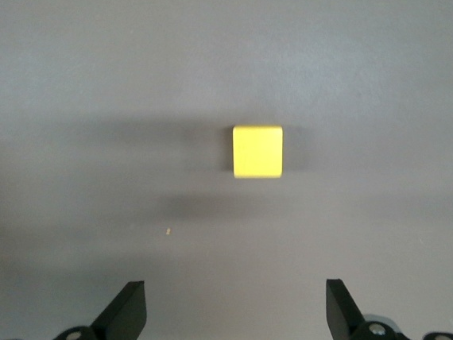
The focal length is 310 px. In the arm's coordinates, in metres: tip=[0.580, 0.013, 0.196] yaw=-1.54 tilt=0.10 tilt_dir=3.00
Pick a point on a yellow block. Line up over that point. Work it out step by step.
Yellow block: at (257, 144)
Where the gripper would land: (248, 188)
Gap right in the image: about 0.012 m
Gap up in the image: about 0.057 m
Image right, in the arm's axes = (cos(yaw), sin(yaw)) = (cos(-1.54), sin(-1.54)) = (0.031, -1.000)
Image up, in the arm's axes = (-sin(yaw), cos(yaw)) = (1.000, 0.031)
Move = gap right * image right + gap up * image up = 0.012 * (0.031, -1.000) + 0.057 * (1.000, 0.031) = (0.057, -0.010) m
Target = tip + move = (0.580, 0.013) + (0.057, -0.010) = (0.637, 0.003) m
Distance to move = sqrt(0.057^2 + (-0.010)^2) = 0.058 m
Already lined up (within 0.02 m)? 0.058 >= 0.02, so no
